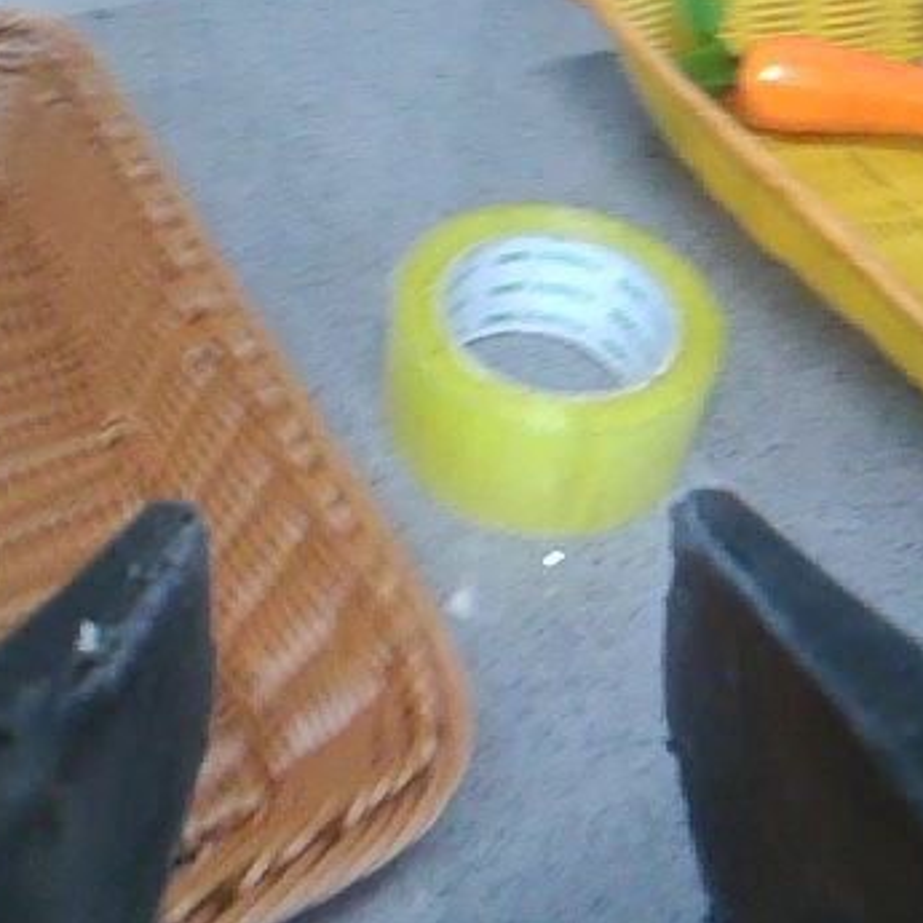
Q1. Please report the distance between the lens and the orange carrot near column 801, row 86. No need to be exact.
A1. 56 centimetres

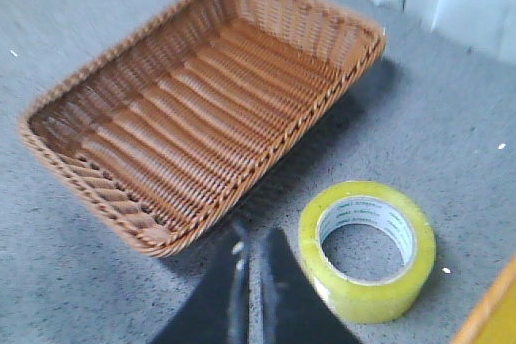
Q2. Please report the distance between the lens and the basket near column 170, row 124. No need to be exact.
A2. 55 centimetres

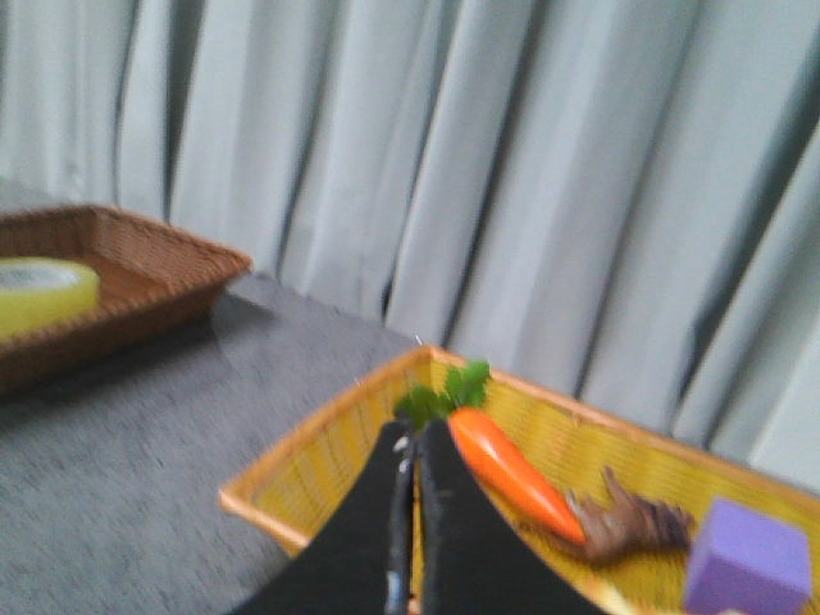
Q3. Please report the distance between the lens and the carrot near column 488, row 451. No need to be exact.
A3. 49 centimetres

